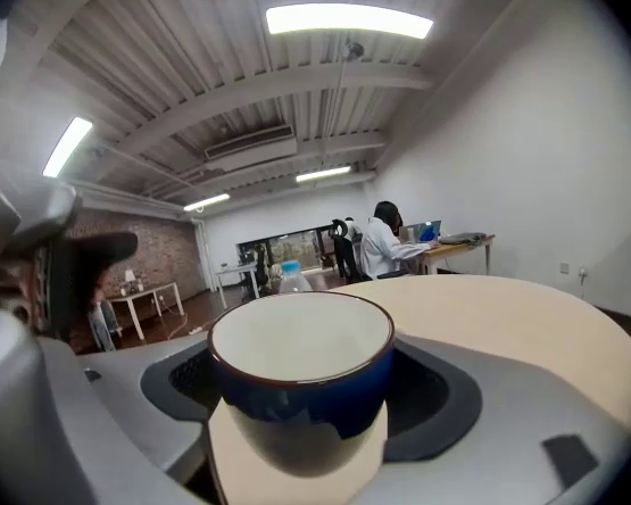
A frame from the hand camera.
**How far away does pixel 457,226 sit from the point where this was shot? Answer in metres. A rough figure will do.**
2.2 meters

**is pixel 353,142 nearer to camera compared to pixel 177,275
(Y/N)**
Y

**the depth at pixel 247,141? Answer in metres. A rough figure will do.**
2.2 meters

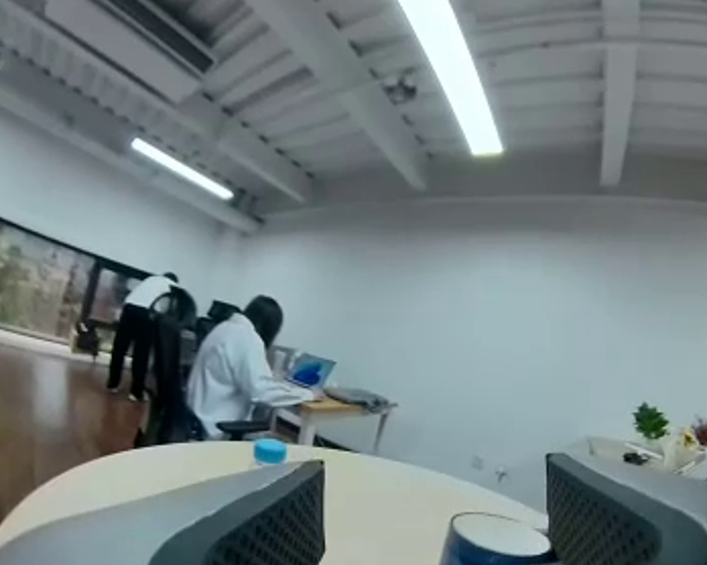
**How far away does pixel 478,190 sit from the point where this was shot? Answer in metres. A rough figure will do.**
2.6 meters

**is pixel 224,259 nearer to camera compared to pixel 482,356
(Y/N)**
N

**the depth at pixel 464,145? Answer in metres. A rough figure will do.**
2.6 meters

